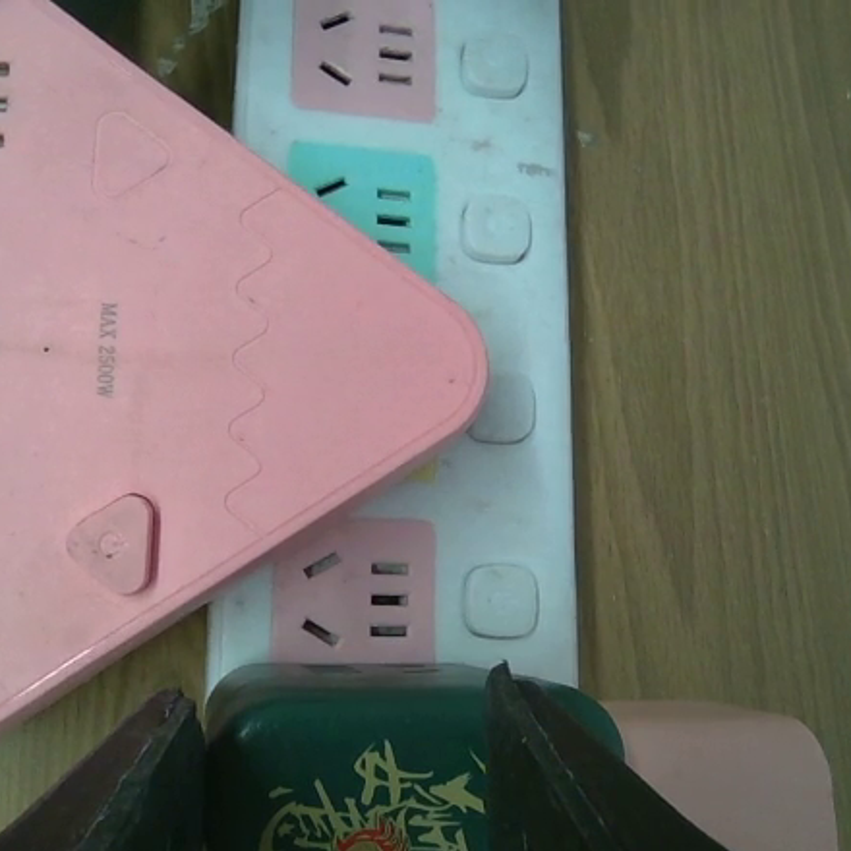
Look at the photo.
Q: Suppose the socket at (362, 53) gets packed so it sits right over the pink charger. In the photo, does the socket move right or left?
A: left
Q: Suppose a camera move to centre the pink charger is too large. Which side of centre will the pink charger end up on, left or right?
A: right
